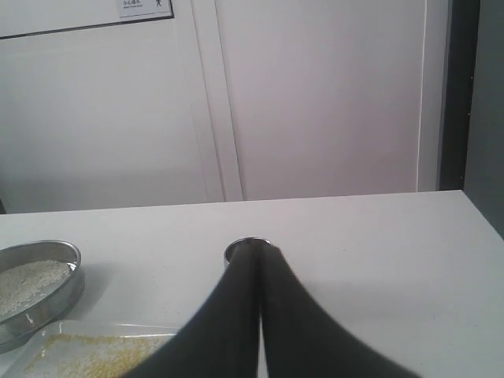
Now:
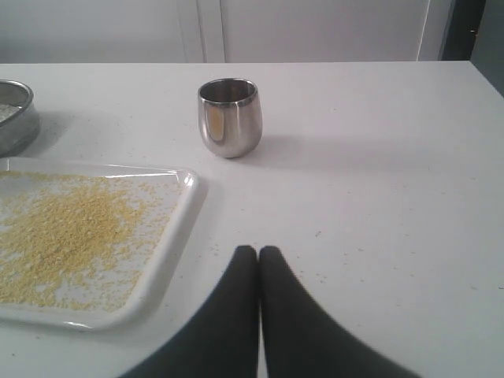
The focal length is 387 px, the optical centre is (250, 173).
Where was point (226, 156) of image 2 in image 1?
hidden
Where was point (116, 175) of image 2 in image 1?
[154, 334]
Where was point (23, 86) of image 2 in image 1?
[72, 246]
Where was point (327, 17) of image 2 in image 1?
[329, 142]
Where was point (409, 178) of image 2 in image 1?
[418, 328]
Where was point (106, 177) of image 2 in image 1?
[146, 338]
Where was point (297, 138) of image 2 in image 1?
[312, 284]
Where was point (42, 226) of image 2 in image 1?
out of view
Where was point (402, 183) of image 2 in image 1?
[411, 333]
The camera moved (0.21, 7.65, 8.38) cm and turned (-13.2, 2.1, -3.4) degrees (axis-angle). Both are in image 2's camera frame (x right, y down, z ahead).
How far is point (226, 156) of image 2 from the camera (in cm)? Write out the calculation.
Match in image 1: hidden, so can't triangulate
Estimated depth ≈ 44.8 cm
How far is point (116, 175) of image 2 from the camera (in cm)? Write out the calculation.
Match in image 1: (154, 334)
Lens distortion: small
Without the rotation = (154, 334) rotated by (13.2, -2.1, 3.4) degrees = (139, 232)
Shift in y = 232 - 175 = 57 px
Pixels from centre = 232 - 173 = 59 px
Depth = (focal length * move down - pixels from centre * move ahead) / shift = (387 * 7.65 - 59 * 8.38) / 57 = (2960.55 - 494.42) / 57 = 2466.13 / 57 = 43.3 cm
